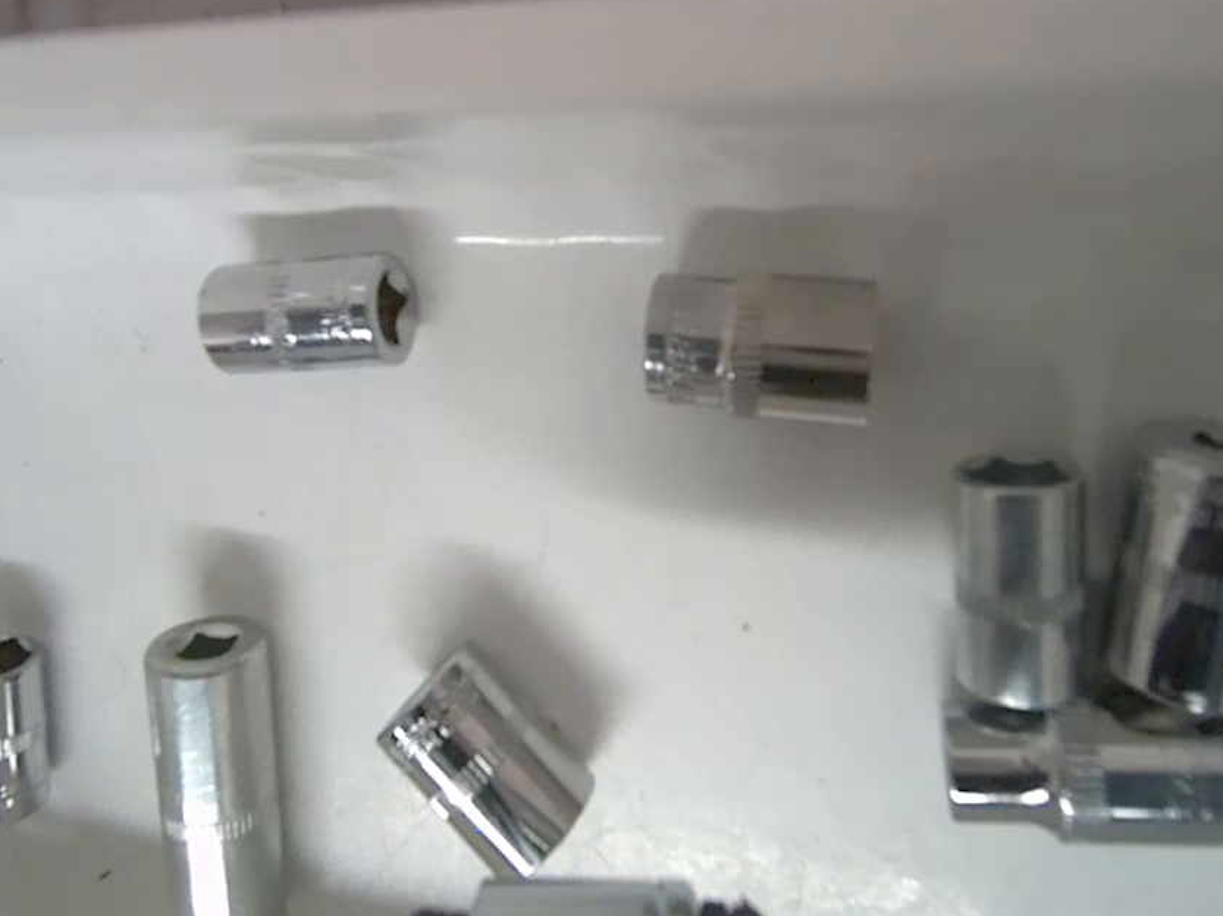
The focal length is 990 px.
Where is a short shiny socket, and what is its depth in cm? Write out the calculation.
Location: (466, 742)
Opposite edges: (420, 689), (560, 841)
Size in the image = √((560 - 420)² + (841 - 689)²) = 207 px
Real size ≈ 2.7 cm
Depth = focal length × real size / size in the image = 990 × 2.7 / 207 = 12.9 cm
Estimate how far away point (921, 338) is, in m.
0.116
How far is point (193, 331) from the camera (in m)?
0.142
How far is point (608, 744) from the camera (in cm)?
14.0
